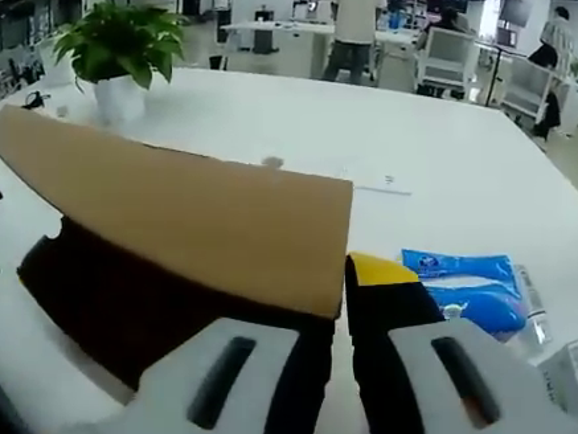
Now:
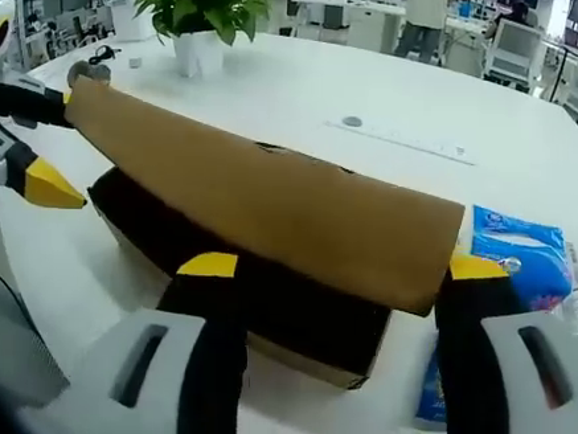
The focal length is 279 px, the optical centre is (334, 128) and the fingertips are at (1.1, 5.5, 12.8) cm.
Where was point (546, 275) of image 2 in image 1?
[494, 316]
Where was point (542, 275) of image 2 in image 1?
[490, 317]
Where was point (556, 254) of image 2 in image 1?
[504, 289]
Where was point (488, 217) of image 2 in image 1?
[423, 262]
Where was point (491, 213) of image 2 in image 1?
[426, 256]
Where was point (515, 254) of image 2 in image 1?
[456, 300]
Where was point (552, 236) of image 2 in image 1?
[498, 268]
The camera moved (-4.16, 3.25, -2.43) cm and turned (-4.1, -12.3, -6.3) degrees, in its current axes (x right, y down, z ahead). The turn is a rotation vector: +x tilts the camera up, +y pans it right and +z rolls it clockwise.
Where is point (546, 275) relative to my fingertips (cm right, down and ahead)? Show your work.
Match in image 1: (494, 316)
Lens distortion: too large to triangulate
Depth ≈ 18.5 cm
Right of the camera ≈ 20.9 cm
Down from the camera ≈ 14.5 cm
From the fingertips = (right, down, depth) − fingertips = (20.9, 14.5, 18.5) − (1.1, 5.5, 12.8) = (19.8, 9.0, 5.7) cm
Between the fingers? no
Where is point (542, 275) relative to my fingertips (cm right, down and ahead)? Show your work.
Match in image 1: (490, 317)
Lens distortion: too large to triangulate
Depth ≈ 18.6 cm
Right of the camera ≈ 20.3 cm
Down from the camera ≈ 14.3 cm
From the fingertips = (right, down, depth) − fingertips = (20.3, 14.3, 18.6) − (1.1, 5.5, 12.8) = (19.2, 8.8, 5.8) cm
Between the fingers? no
